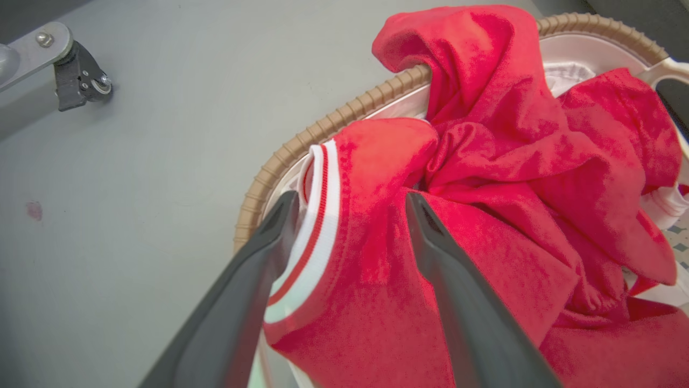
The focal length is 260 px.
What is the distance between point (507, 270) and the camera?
0.133m

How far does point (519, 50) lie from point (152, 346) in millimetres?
408

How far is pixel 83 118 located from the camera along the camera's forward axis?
31.3cm

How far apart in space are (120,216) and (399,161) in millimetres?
331

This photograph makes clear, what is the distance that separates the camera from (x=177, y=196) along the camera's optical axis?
0.296 m

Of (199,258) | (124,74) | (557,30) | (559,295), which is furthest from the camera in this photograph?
(124,74)

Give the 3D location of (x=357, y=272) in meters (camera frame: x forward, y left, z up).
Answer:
(0.134, -0.006, -0.044)

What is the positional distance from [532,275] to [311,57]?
319 mm

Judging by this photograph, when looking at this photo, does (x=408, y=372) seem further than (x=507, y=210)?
No

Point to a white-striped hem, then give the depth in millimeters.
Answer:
(317, 216), 112 millimeters

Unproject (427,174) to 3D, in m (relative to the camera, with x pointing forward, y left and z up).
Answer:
(0.161, -0.050, 0.007)

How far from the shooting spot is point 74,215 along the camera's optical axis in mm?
292

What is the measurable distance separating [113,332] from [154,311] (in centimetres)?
5.1

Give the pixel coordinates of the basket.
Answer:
(323, 122)

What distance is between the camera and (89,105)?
1.037ft

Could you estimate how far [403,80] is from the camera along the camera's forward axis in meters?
0.156

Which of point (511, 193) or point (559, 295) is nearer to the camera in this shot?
point (559, 295)

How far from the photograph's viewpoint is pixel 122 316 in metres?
0.273

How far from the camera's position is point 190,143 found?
308mm
